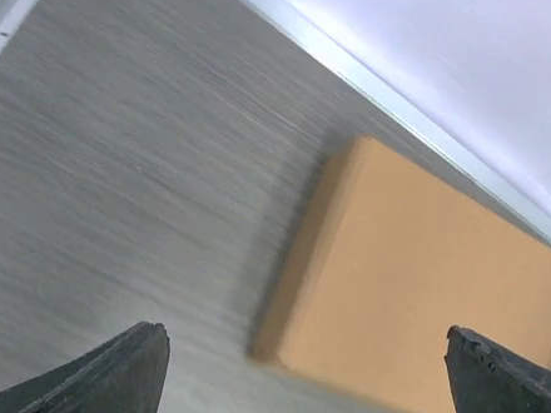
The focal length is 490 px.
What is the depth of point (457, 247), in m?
0.409
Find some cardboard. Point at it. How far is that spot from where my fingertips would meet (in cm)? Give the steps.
Where the fingertips would meet: at (306, 335), depth ≈ 14.9 cm
Cardboard: at (398, 259), depth ≈ 38.5 cm
Forward = object depth - fingertip depth = 38.5 - 14.9 = 23.6 cm
Right of the fingertips ≈ 6.7 cm
Down from the fingertips ≈ -3.1 cm
Distance = sqrt(forward^2 + right^2 + down^2) = sqrt(23.6^2 + 6.7^2 + (-3.1)^2) = 24.7 cm
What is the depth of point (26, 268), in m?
0.332
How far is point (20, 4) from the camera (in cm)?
33.7
